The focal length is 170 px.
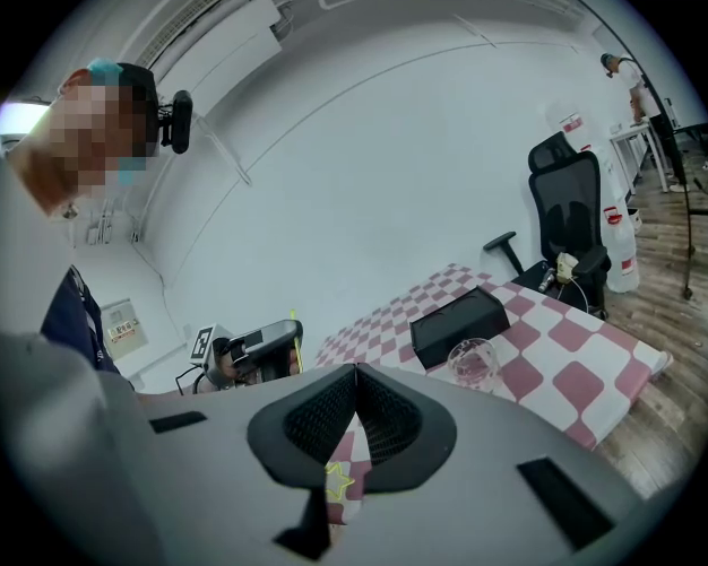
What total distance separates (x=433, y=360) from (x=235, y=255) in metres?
1.428

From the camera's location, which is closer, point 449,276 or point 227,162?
point 449,276

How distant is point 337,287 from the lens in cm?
109.1

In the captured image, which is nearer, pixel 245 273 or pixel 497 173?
pixel 497 173

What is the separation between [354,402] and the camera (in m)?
0.100

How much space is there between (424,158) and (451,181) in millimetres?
214

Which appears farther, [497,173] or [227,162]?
[227,162]

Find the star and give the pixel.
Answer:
(336, 477)

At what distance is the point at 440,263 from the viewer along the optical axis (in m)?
0.963

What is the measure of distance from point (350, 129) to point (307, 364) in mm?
1715

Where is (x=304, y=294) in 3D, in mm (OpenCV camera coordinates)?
(-334, 78, 1137)

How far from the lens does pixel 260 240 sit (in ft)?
3.642

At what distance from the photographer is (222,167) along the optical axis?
104.8cm

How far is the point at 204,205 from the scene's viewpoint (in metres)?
1.141

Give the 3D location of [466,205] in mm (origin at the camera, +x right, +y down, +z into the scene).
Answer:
(680, -470, 864)

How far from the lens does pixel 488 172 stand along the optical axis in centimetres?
78.9

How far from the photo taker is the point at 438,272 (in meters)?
0.963

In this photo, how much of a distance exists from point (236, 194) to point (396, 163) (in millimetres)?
1171
